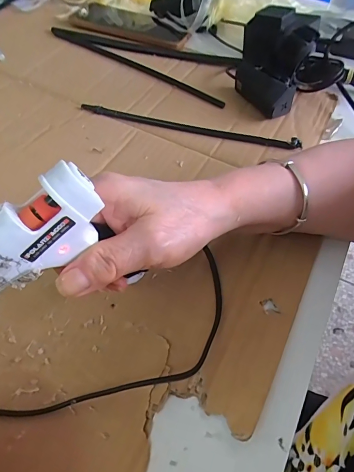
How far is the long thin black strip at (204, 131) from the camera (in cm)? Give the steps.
Opposite edges: (84, 109), (302, 145)
Physical span ≈ 23.8 cm
Span in the image = √((302 − 84)² + (145 − 109)²) = 221 px
Focal length ≈ 360 px
Depth = focal length × physical span ÷ span in the image = 360 × 23.8 ÷ 221 = 38.8 cm
